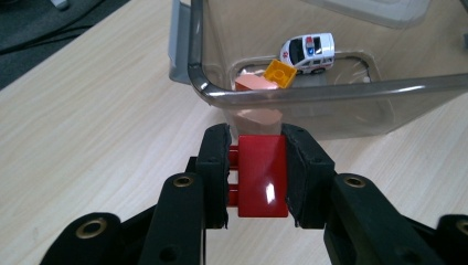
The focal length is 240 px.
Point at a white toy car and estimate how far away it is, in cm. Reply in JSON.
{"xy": [307, 51], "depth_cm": 27.6}
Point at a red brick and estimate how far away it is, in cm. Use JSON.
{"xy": [263, 176], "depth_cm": 9.4}
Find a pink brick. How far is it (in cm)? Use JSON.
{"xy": [255, 84], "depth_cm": 27.2}
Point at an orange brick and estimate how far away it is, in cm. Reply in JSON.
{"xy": [279, 73], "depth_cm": 29.1}
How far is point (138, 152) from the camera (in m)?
0.289
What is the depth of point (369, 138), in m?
0.276
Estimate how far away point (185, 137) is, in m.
0.292
